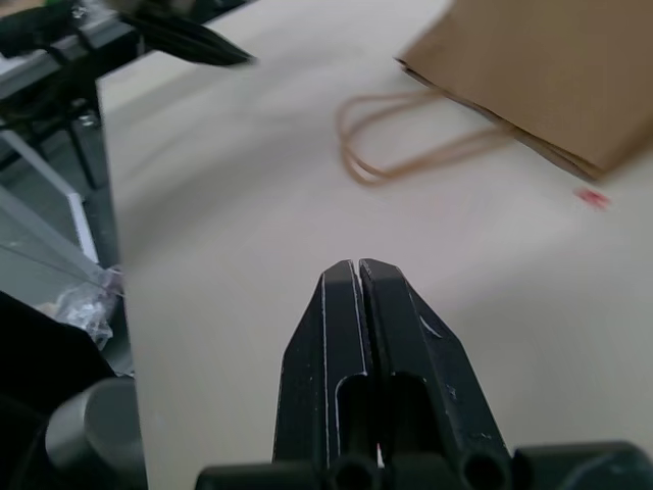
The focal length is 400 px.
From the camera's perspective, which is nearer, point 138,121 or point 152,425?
point 152,425

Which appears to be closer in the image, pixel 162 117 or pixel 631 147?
pixel 631 147

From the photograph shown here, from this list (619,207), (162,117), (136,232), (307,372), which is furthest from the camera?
(162,117)

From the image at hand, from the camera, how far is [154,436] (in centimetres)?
18.8

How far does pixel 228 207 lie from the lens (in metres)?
0.281

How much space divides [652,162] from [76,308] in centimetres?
140.2

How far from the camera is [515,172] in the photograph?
0.731 feet

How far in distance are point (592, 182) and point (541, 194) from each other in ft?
0.081

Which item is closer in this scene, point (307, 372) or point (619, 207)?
point (307, 372)

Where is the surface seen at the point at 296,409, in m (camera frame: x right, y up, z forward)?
(-0.004, -0.024, 0.059)

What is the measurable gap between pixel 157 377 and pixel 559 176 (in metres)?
0.237

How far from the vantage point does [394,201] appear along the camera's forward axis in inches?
9.23

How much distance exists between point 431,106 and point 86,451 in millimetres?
369

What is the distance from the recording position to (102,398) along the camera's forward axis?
34.1 cm

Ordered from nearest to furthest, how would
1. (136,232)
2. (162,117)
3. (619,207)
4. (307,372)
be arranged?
(307,372) → (619,207) → (136,232) → (162,117)

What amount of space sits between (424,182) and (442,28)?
0.520 ft

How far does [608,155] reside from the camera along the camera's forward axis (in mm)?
198

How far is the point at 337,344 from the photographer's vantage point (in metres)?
0.065

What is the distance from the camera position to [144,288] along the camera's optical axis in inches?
10.15

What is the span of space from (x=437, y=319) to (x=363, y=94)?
0.279 m

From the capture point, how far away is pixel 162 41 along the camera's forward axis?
310 mm

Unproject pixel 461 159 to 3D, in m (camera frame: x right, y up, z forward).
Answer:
(0.084, 0.052, 0.241)

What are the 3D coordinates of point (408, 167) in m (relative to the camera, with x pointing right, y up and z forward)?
(0.054, 0.048, 0.250)
